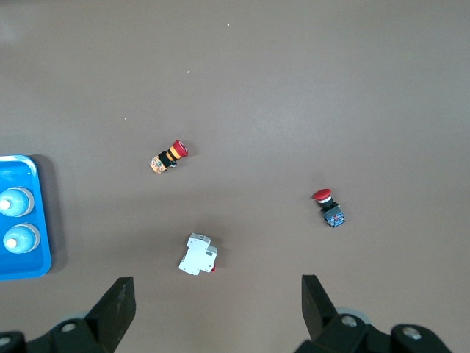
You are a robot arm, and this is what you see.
> the white plastic circuit breaker, width
Use millimeters.
60 mm
> Work out how far the tray is from the camera's viewpoint. Use millimeters.
610 mm
> What's the distance between the tray located at (18, 170) and the white plastic circuit breaker located at (200, 257)? Use millimeters.
436 mm
> For this image, determine the depth of the white plastic circuit breaker. Use millimeters.
598 mm
